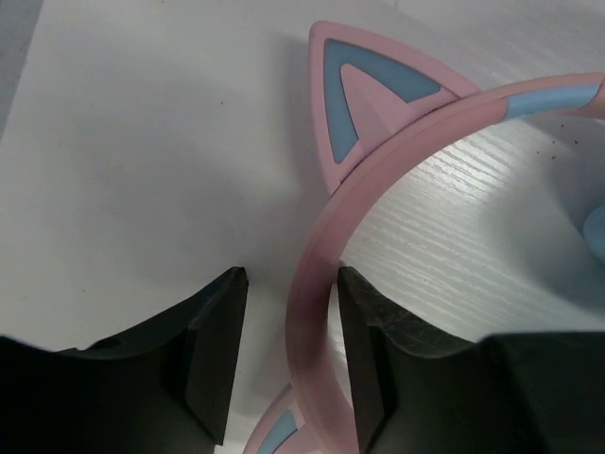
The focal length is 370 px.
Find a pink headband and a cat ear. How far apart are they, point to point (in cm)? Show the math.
Pink headband: pixel (389, 106), depth ≈ 11.3 cm
Cat ear: pixel (374, 84), depth ≈ 11.3 cm
Offset across the image ≈ 0.8 cm
Depth offset = 11.3 - 11.3 = 0.0 cm
Straight-line distance = √(offset across the image² + depth offset²) = √(0.8² + 0.0²) = 0.8 cm
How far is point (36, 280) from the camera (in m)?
0.153
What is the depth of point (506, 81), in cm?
13.5
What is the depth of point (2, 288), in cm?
15.4
